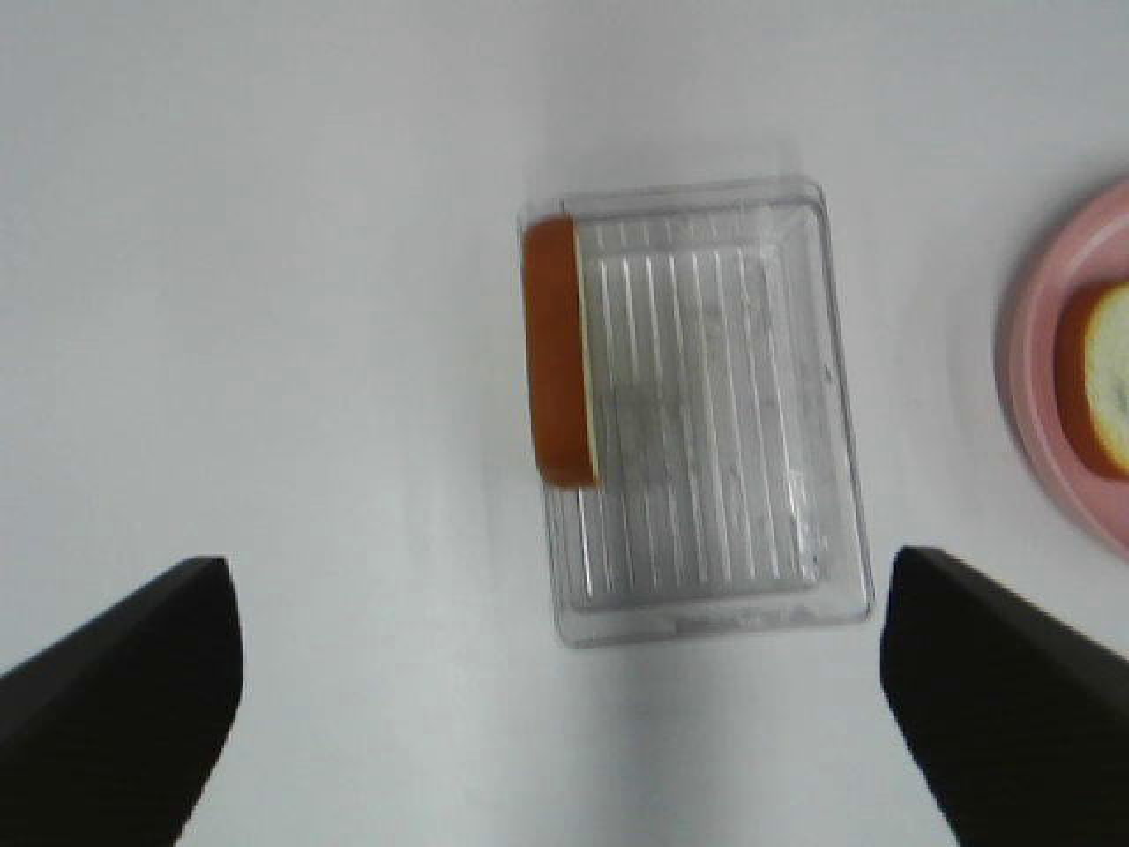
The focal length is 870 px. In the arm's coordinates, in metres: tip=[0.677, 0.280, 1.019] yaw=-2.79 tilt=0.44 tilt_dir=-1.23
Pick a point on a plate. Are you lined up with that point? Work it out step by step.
Plate: pixel (1087, 254)
Where the gripper would land: (542, 500)
Offset right in the image ~ 0.256 m
Offset up in the image ~ 0.120 m
Image right, in the arm's axes = (cos(yaw), sin(yaw)) = (cos(-2.79), sin(-2.79)) = (-0.939, -0.344)
Image up, in the arm's axes = (-sin(yaw), cos(yaw)) = (0.344, -0.939)
Move = offset right * image right + offset up * image up = 0.256 * (-0.939, -0.344) + 0.120 * (0.344, -0.939) = (-0.199, -0.201) m
Target = tip + move = (0.677, 0.280) + (-0.199, -0.201) = (0.478, 0.079) m
Length of the move = sqrt((-0.199)**2 + (-0.201)**2) = 0.283 m
Lined up (within 0.02 m)? 0.283 >= 0.02, so no
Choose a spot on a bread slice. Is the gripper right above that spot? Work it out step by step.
Bread slice: pixel (1091, 348)
Where the gripper would land: (542, 500)
Offset right in the image ~ 0.244 m
Offset up in the image ~ 0.073 m
Image right, in the arm's axes = (cos(yaw), sin(yaw)) = (cos(-2.79), sin(-2.79)) = (-0.939, -0.344)
Image up, in the arm's axes = (-sin(yaw), cos(yaw)) = (0.344, -0.939)
Move = offset right * image right + offset up * image up = 0.244 * (-0.939, -0.344) + 0.073 * (0.344, -0.939) = (-0.204, -0.152) m
Target = tip + move = (0.677, 0.280) + (-0.204, -0.152) = (0.473, 0.128) m
Length of the move = sqrt((-0.204)**2 + (-0.152)**2) = 0.254 m
Lined up (within 0.02 m)? 0.254 >= 0.02, so no
